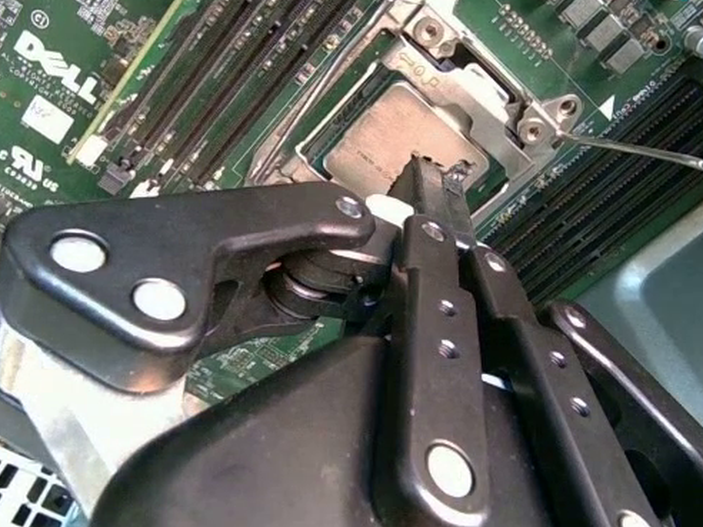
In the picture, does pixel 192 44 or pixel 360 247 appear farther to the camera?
pixel 192 44

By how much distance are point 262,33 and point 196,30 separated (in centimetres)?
1.9

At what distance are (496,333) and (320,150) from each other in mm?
101

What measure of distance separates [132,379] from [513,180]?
0.460 ft

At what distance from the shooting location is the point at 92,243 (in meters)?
0.075

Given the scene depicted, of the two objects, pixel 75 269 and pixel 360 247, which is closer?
pixel 75 269

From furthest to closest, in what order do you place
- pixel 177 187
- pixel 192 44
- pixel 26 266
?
pixel 177 187 → pixel 192 44 → pixel 26 266

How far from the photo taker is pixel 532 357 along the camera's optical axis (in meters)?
0.091

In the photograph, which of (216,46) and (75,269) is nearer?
(75,269)

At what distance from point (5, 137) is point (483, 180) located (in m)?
0.159

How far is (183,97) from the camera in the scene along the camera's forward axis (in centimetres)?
17.4

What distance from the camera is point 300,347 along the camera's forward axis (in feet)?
0.770

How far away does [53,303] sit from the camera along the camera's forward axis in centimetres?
6.8

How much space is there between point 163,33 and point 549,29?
0.109 metres

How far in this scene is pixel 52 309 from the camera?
0.223 feet

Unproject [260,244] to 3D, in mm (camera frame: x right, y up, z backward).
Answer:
(-15, 3, -93)

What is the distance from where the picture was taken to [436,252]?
0.113 m

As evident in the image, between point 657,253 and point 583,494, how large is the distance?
0.525ft

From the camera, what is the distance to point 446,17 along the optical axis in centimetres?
15.8

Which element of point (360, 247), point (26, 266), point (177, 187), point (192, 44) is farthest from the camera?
point (177, 187)

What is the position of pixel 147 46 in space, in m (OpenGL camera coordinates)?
(-0.050, 0.053, -0.137)

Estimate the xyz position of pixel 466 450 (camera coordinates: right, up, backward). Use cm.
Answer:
(1.4, -2.2, -6.8)

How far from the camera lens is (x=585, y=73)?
0.554 feet
